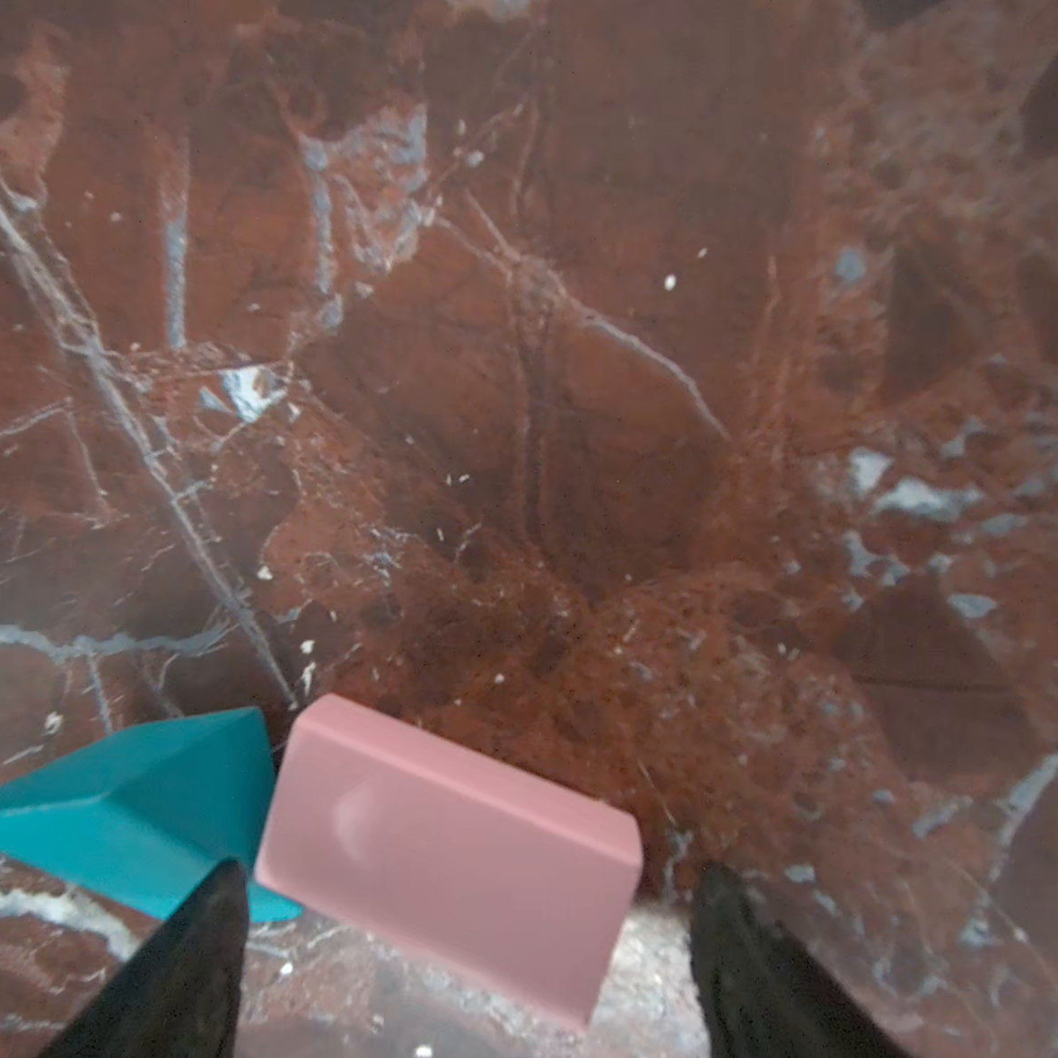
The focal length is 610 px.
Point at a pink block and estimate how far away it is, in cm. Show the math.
Location: (445, 850)
Edge pixels: (276, 788), (620, 928)
Size in the image = √((620 - 276)² + (928 - 788)²) = 371 px
Actual size ≈ 6.0 cm
Depth = focal length · actual size / size in the image = 610 · 6.0 / 371 = 9.9 cm
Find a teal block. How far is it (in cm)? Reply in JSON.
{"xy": [135, 813], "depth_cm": 8.7}
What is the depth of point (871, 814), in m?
0.10
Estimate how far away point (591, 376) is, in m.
0.10
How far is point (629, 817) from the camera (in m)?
0.10
